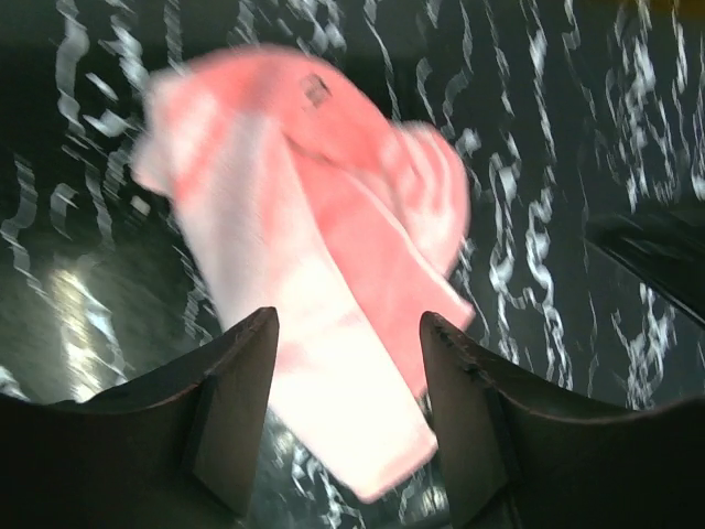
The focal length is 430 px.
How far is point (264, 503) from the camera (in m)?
0.291
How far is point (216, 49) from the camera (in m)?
0.259
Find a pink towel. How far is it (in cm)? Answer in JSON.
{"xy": [320, 254], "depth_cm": 26.5}
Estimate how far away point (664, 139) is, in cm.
40.7
